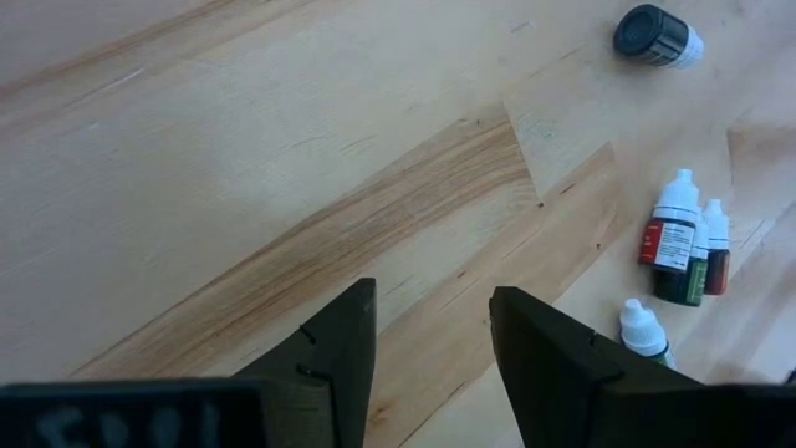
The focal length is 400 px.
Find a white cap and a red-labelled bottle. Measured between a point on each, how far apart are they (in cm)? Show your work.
White cap: at (642, 330), depth ≈ 17.8 cm
Red-labelled bottle: at (669, 229), depth ≈ 18.0 cm
Difference in the image plane ≈ 4.7 cm
Depth difference = 18.0 - 17.8 = 0.2 cm
Straight-line distance = √(difference in the image plane² + depth difference²) = √(4.7² + 0.2²) = 4.7 cm
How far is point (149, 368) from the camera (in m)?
0.098
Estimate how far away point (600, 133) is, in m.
0.168
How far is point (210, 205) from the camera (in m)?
0.099
